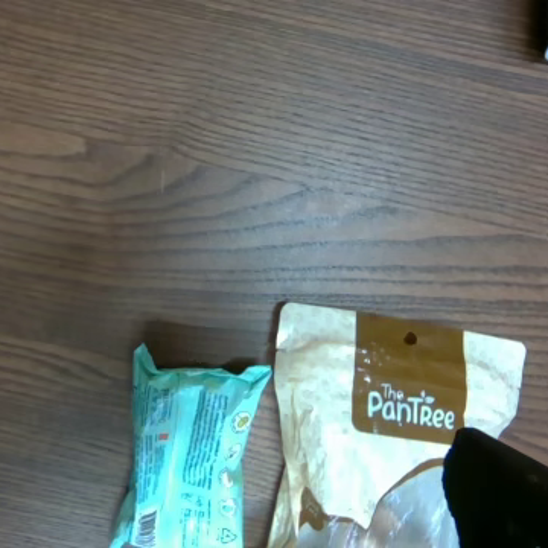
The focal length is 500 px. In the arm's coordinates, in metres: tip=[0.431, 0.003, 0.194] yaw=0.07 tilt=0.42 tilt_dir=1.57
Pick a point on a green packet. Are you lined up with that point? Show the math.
Green packet: at (194, 404)
Where the gripper would land: (194, 319)
Offset right in the image ≈ 0.000 m
Offset up in the image ≈ -0.042 m
Image right, in the arm's axes = (cos(yaw), sin(yaw)) = (cos(0.07), sin(0.07)) = (0.998, 0.070)
Image up, in the arm's axes = (-sin(yaw), cos(yaw)) = (-0.070, 0.998)
Move = offset right × image right + offset up × image up = 0.000 × (0.998, 0.070) + (-0.042) × (-0.070, 0.998) = (0.003, -0.042) m
Target = tip + move = (0.431, 0.003) + (0.003, -0.042) = (0.434, -0.039) m
Distance to move = √(0.003² + (-0.042)²) = 0.042 m
Lined up (within 0.02 m)? 0.042 ≥ 0.02, so no
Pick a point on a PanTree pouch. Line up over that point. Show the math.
PanTree pouch: at (385, 381)
Where the gripper would land: (194, 319)
Offset right in the image ≈ 0.107 m
Offset up in the image ≈ -0.031 m
Image right, in the arm's axes = (cos(yaw), sin(yaw)) = (cos(0.07), sin(0.07)) = (0.998, 0.070)
Image up, in the arm's axes = (-sin(yaw), cos(yaw)) = (-0.070, 0.998)
Move = offset right × image right + offset up × image up = 0.107 × (0.998, 0.070) + (-0.031) × (-0.070, 0.998) = (0.109, -0.023) m
Target = tip + move = (0.431, 0.003) + (0.109, -0.023) = (0.540, -0.020) m
Distance to move = √(0.109² + (-0.023)²) = 0.111 m
Lined up before moving (within 0.02 m)? 0.111 ≥ 0.02, so no
